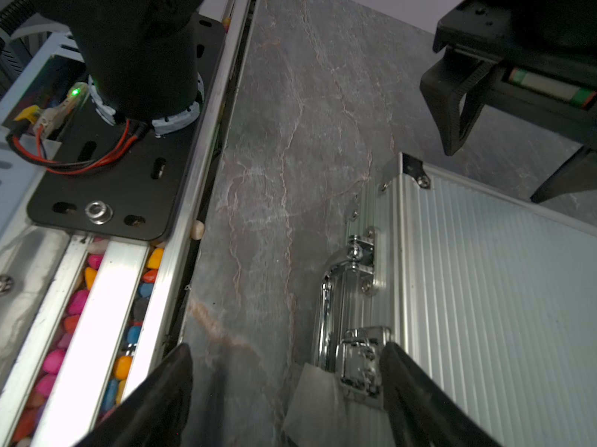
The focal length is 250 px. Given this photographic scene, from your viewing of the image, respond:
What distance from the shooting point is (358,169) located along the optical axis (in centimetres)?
21.7

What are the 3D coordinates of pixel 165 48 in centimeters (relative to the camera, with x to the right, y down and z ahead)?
(-6.9, -8.4, 12.3)

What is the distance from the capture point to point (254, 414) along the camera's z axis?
0.130 m

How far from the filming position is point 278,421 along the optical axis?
0.132m

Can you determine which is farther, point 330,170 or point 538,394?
point 330,170

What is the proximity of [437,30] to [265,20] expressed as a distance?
0.202 metres

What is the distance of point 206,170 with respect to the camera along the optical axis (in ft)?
0.565

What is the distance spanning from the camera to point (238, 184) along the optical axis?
176mm

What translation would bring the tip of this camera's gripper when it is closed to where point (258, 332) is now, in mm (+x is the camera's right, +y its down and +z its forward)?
(-18, 10, 48)

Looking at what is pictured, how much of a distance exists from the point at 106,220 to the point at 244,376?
0.108 metres

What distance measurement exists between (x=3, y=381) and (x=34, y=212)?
7.3cm

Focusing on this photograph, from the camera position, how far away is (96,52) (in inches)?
4.46

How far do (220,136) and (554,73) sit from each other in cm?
18.1

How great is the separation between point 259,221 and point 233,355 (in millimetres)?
77

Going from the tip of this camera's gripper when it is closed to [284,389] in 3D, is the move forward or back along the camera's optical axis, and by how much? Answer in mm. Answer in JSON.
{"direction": "forward", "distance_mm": 42}

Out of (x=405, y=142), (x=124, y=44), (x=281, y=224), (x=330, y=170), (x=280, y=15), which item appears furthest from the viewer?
(x=280, y=15)

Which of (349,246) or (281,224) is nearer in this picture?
(349,246)

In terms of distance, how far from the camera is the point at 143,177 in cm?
14.5

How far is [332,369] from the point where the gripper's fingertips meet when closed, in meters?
0.054

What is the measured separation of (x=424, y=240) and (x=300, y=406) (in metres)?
0.102

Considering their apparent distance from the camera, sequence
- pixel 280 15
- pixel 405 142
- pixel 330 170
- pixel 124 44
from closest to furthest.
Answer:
pixel 124 44, pixel 330 170, pixel 405 142, pixel 280 15

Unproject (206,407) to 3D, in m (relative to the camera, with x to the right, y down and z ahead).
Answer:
(-0.046, 0.086, 0.124)

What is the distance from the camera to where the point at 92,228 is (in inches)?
4.99

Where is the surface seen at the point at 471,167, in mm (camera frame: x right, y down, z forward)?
(177, -55, 268)

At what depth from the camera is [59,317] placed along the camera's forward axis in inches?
4.65

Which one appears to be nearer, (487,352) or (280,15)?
(487,352)

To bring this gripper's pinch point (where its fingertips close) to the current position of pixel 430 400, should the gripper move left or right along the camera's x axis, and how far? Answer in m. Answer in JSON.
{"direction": "right", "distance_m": 0.039}
